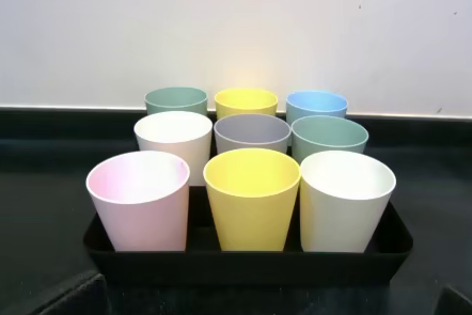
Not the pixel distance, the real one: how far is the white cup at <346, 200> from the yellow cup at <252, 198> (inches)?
2.7 in
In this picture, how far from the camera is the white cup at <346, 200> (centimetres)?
25.1 cm
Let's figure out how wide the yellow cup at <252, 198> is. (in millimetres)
66 mm
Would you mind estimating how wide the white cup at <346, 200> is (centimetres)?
6.6 cm
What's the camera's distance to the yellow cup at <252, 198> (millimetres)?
246 mm
